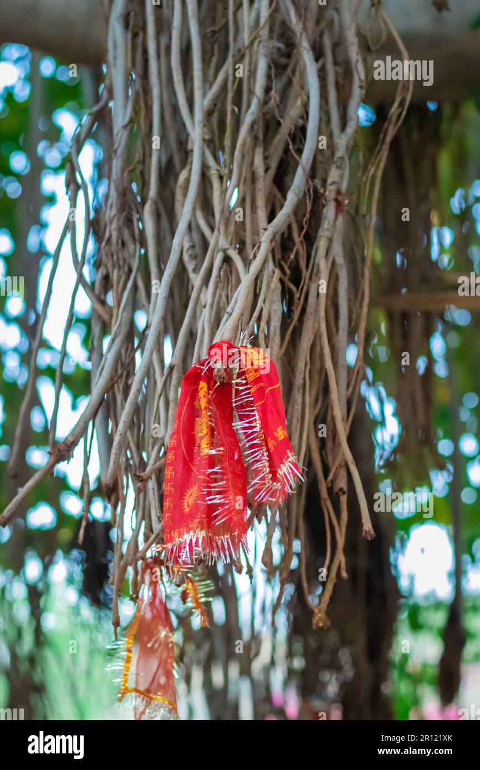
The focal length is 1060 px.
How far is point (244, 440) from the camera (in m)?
1.355
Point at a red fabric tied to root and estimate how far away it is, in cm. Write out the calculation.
Position in the image: (225, 454)
Endpoints: (194, 564), (250, 348)
Size in the image = sqrt((250 - 194)^2 + (564 - 348)^2) = 223 px
Real size ≈ 28.0 cm
Distance = focal length * real size / size in the image = 1060 * 28.0 / 223 = 133.1 cm
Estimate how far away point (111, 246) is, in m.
1.852
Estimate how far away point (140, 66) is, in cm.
192.8
